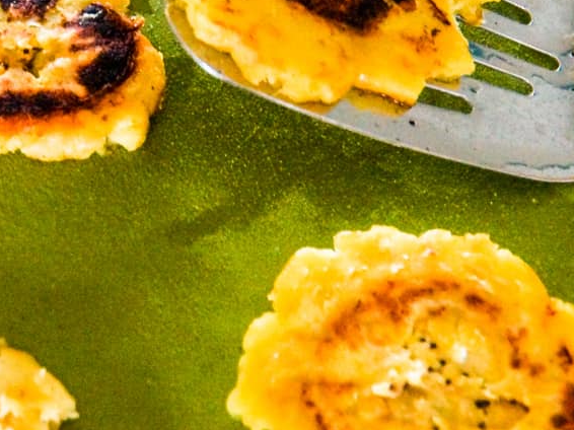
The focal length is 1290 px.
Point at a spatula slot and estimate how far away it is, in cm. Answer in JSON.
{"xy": [509, 47], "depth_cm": 27.3}
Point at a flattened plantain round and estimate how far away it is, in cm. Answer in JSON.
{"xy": [10, 49], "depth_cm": 26.1}
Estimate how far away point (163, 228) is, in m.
0.261
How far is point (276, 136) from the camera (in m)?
0.268
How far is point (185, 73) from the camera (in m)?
0.271
